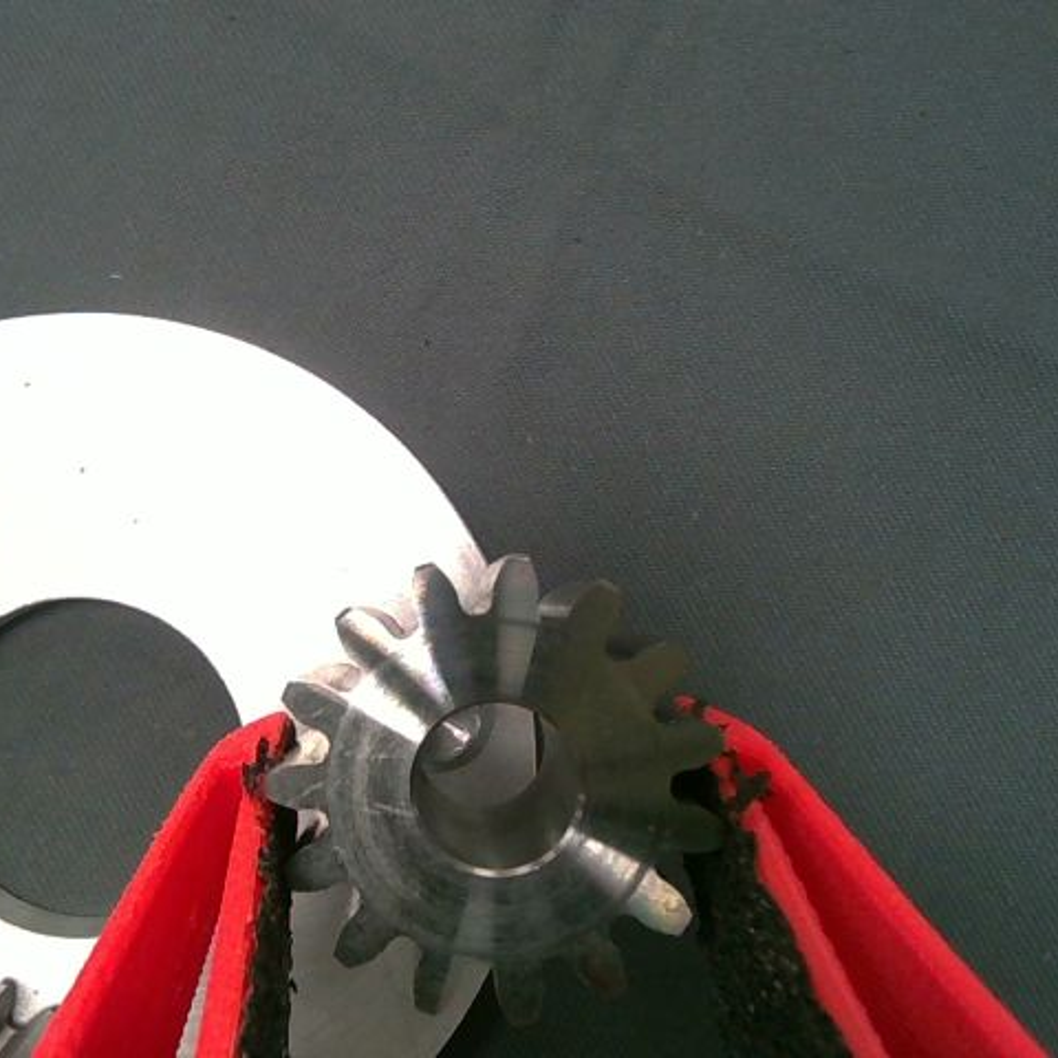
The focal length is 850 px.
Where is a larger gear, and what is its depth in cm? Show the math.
Location: (516, 882)
Endpoints: (410, 600), (584, 979)
Size in pixels = √((584 - 410)² + (979 - 600)²) = 417 px
Physical size ≈ 3.8 cm
Depth = focal length × physical size / size in pixels = 850 × 3.8 / 417 = 7.7 cm
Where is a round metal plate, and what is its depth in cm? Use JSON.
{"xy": [168, 472], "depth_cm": 12.8}
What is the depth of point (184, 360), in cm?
12.9
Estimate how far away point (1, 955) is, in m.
0.125
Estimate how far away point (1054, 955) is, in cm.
13.9
